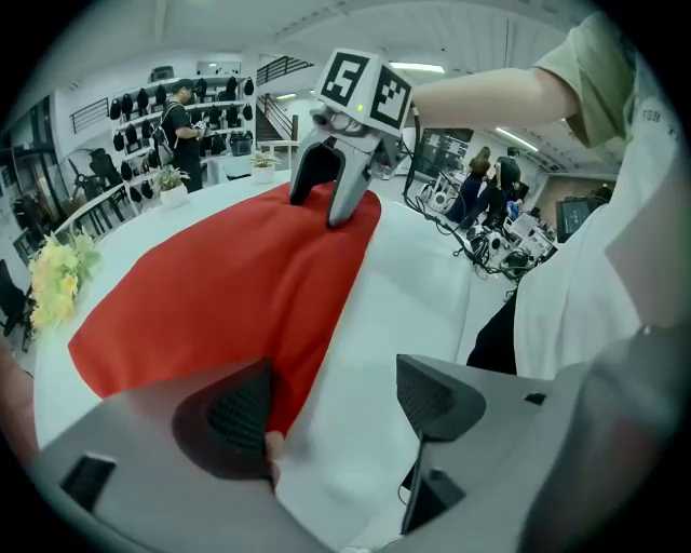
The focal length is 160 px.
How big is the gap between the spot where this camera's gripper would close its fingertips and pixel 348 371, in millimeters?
18

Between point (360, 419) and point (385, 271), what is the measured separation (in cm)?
15.7

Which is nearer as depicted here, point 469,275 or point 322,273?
point 322,273

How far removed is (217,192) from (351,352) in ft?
1.461

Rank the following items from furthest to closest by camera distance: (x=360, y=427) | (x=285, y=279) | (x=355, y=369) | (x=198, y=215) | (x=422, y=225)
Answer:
(x=422, y=225), (x=198, y=215), (x=285, y=279), (x=355, y=369), (x=360, y=427)

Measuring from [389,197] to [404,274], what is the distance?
138.41 inches

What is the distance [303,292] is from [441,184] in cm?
418.4

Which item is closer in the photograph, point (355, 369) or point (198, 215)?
point (355, 369)

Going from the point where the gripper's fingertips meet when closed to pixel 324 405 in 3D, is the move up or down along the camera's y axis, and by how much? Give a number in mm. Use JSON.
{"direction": "down", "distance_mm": 34}

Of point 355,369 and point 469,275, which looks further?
point 469,275

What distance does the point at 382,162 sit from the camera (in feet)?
0.567

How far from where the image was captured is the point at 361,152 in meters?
0.148

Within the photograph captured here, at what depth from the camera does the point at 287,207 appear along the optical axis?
0.687ft

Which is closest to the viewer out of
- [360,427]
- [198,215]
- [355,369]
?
[360,427]

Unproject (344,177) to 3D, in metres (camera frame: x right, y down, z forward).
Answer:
(0.003, -0.110, 0.165)

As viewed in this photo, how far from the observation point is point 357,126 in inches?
5.08

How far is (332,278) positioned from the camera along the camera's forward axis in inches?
6.21

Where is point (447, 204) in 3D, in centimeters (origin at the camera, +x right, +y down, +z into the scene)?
(224.3, -152.9, 295.3)

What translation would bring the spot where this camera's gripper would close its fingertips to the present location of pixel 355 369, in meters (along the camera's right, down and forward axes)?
(0.002, 0.018, 0.004)

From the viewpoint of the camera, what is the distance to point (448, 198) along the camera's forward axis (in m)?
2.879

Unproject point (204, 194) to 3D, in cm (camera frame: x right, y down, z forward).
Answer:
(-33.0, -19.6, 29.7)

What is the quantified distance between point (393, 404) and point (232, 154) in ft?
8.463

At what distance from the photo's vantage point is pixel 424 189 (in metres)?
3.253

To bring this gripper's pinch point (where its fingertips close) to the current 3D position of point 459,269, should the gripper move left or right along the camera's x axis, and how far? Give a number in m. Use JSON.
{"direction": "right", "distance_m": 0.188}

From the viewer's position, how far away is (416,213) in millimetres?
382

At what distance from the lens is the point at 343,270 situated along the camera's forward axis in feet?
0.556

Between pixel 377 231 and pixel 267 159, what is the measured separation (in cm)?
31.8
